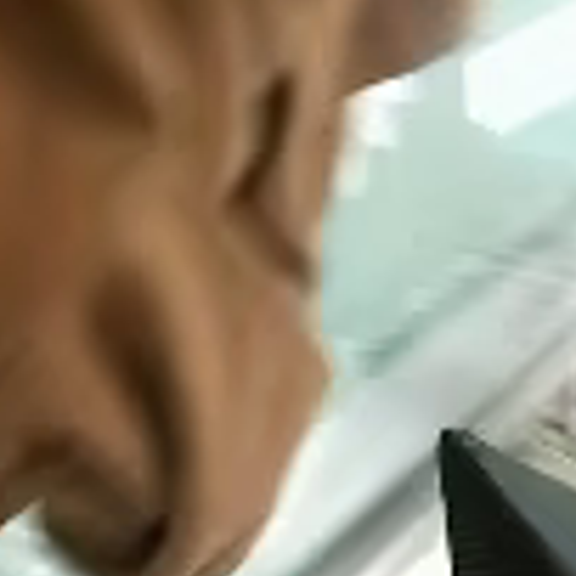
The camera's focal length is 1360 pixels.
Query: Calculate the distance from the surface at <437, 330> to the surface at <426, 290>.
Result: 1.9 centimeters
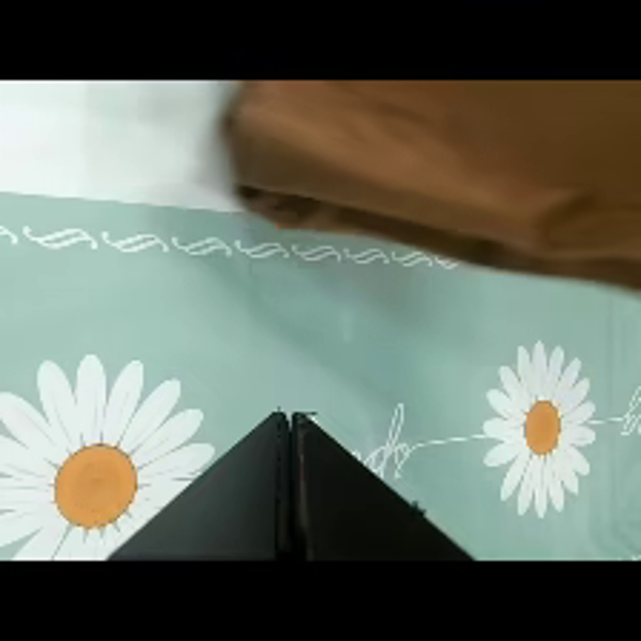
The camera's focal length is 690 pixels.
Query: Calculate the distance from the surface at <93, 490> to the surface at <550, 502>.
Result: 32.0 centimeters
